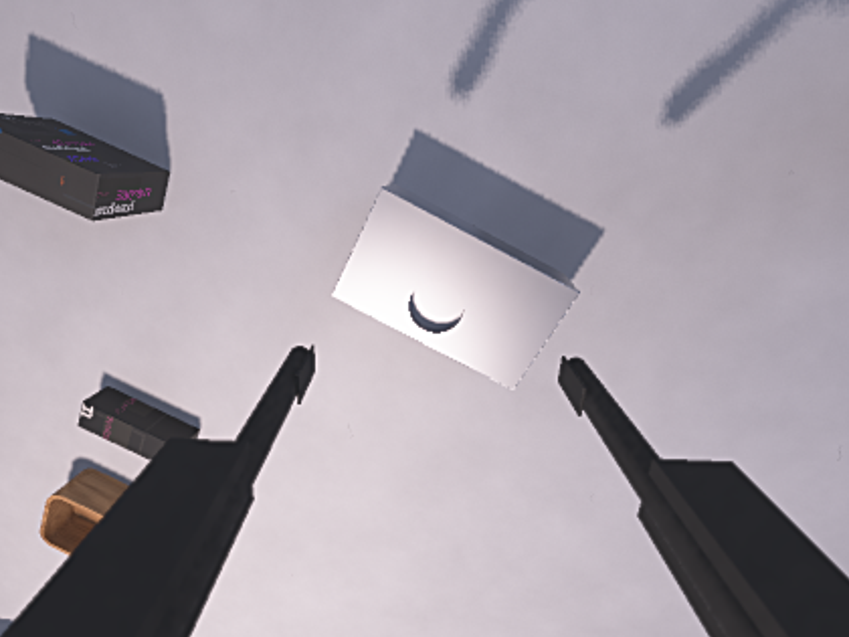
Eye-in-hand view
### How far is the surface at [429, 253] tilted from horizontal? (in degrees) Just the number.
0

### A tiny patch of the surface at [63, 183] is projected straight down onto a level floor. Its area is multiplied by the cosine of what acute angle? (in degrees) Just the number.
0

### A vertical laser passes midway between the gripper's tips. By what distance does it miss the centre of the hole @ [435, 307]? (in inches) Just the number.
0.4

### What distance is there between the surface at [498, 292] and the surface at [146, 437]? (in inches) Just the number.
10.8

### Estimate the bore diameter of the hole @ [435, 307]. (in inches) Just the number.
1.2

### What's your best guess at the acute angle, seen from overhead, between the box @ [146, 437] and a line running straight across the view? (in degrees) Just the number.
25

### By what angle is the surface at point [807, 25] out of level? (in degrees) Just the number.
0

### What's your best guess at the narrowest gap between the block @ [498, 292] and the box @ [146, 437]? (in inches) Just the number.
7.0

